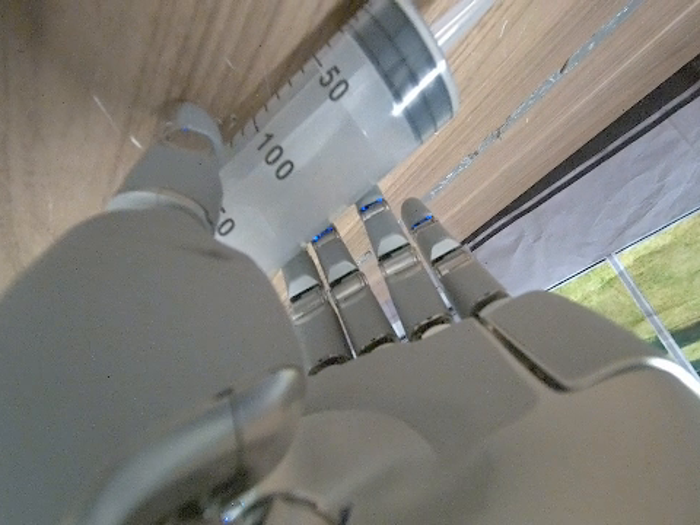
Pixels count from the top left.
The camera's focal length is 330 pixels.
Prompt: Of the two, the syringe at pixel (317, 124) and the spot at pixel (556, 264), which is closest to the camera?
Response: The syringe at pixel (317, 124).

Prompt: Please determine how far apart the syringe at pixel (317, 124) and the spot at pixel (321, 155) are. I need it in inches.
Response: 0.4 inches.

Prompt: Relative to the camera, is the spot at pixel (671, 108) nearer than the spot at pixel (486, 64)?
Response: Nope.

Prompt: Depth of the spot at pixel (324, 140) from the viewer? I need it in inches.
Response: 4.5 inches.

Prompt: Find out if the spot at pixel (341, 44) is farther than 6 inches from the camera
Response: Nope.

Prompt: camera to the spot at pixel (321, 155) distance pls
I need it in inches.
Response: 4.6 inches.

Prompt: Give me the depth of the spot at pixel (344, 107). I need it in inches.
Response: 4.4 inches.

